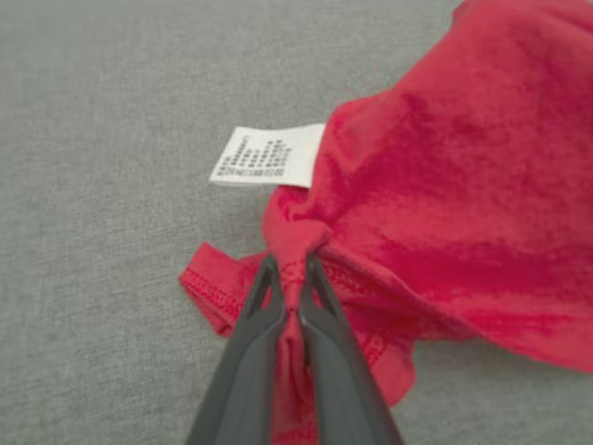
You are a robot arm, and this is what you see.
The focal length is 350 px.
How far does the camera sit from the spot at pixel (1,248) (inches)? Roughly 5.8 inches
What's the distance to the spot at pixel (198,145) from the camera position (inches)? Roughly 6.9 inches
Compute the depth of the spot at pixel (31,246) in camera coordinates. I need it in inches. Roughly 5.8 inches
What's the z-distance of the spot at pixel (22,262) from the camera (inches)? Roughly 5.7 inches
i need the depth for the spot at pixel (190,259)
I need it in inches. Roughly 5.7 inches
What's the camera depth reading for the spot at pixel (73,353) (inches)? Roughly 5.0 inches
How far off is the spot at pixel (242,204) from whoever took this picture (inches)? Roughly 6.2 inches
